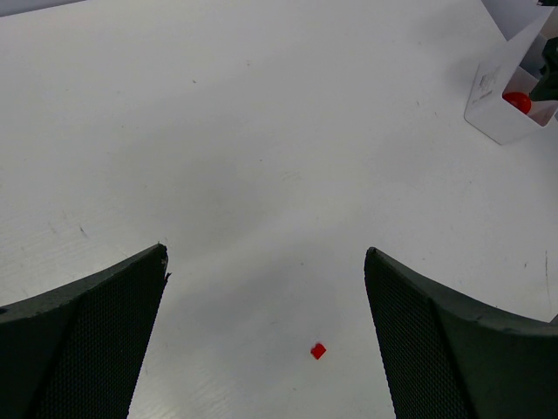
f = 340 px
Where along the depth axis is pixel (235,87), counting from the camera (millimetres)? roughly 453mm
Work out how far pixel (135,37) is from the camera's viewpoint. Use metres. roughly 0.428m
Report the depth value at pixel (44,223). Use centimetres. roughly 35.0cm
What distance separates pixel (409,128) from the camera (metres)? roughly 0.527m
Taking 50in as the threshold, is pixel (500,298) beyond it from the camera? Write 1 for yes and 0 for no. 0
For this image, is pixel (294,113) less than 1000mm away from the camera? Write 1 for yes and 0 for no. 1
